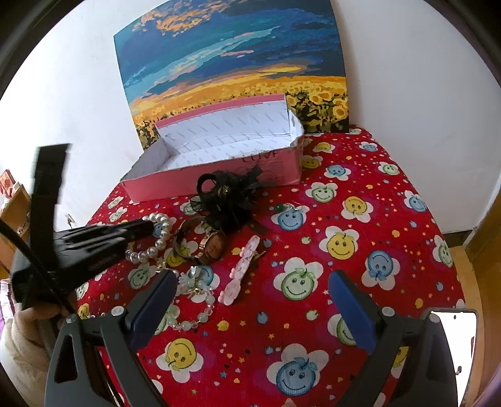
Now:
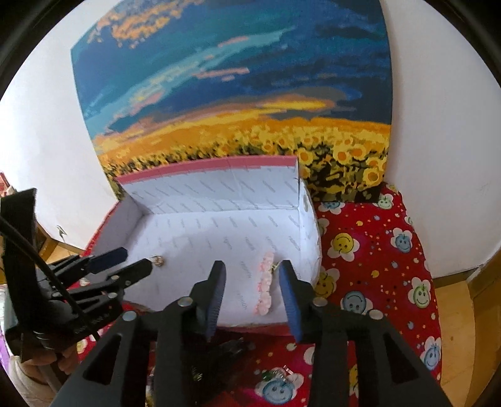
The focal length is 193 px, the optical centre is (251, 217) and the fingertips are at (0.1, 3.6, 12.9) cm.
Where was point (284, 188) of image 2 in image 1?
[279, 117]
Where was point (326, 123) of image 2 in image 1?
[302, 78]
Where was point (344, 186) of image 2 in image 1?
[321, 119]
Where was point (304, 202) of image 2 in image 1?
[292, 122]
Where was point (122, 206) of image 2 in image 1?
[155, 146]
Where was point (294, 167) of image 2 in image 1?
[284, 100]
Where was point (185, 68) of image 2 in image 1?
[213, 50]
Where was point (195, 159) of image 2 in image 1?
[219, 103]
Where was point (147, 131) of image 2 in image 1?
[182, 91]
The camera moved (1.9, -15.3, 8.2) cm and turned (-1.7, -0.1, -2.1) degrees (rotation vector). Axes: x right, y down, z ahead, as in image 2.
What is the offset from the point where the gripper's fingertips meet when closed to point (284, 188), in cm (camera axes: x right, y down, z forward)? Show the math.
In image 1: (279, 117)
Lens distortion: too large to triangulate
Depth by eye: about 22.7 cm
Right of the camera = (x - centre x) * depth / focal length = (284 - 251) * 22.7 / 193 = 3.9 cm
Down from the camera = (y - centre y) * depth / focal length = (188 - 217) * 22.7 / 193 = -3.4 cm
Offset = (right, down, depth) - fingertips = (3.9, -3.4, 22.7) - (0.1, 3.6, 12.9) = (3.8, -7.0, 9.8) cm
Between the fingers? no
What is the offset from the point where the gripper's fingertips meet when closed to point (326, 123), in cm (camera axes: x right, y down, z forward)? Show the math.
In image 1: (302, 78)
Lens distortion: too large to triangulate
Depth by eye: about 19.1 cm
Right of the camera: about 8.6 cm
Down from the camera: about -10.8 cm
Offset = (right, down, depth) - fingertips = (8.6, -10.8, 19.1) - (0.1, 3.6, 12.9) = (8.5, -14.4, 6.2) cm
Between the fingers? no
